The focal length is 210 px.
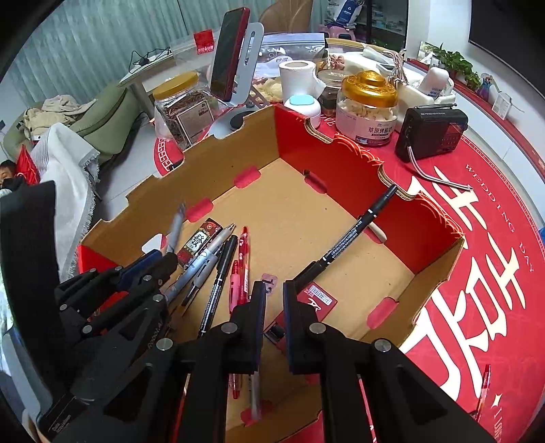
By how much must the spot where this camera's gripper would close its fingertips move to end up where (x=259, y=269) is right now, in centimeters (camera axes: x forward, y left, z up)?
(8.8, 1.7, -0.2)

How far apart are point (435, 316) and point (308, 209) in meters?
0.197

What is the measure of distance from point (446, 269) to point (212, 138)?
0.250m

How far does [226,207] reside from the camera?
26.2 cm

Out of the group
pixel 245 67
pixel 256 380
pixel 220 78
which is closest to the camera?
pixel 256 380

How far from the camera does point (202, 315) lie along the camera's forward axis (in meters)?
0.199

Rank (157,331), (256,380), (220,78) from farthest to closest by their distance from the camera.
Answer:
(220,78)
(256,380)
(157,331)

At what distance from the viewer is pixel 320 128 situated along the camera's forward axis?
12.70 inches

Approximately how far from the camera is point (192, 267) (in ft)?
0.706

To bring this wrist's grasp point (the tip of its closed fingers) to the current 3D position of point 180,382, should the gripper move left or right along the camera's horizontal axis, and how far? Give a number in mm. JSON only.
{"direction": "left", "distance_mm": 36}

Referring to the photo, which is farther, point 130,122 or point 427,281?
point 130,122

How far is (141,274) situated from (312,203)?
19.8cm

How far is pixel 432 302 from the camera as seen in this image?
17.4 cm

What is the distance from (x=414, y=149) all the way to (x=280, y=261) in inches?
10.02

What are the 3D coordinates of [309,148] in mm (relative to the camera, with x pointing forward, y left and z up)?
(221, -40, 95)

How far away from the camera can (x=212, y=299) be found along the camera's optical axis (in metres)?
0.199

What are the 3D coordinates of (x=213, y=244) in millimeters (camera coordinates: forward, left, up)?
(225, 68, -13)

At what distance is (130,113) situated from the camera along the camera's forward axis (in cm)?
118.2

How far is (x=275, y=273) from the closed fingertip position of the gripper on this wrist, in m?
0.084

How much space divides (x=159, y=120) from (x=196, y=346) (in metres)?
0.602

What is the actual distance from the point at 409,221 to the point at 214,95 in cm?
33.7

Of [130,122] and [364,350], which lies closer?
[364,350]

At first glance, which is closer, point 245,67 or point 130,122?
point 245,67

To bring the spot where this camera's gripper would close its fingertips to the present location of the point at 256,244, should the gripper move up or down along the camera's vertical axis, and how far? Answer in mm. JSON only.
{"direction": "up", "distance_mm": 24}

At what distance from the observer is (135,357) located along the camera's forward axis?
0.070 metres

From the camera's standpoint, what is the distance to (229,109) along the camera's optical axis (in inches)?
15.65

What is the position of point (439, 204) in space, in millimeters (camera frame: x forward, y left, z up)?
(228, -234, 40)
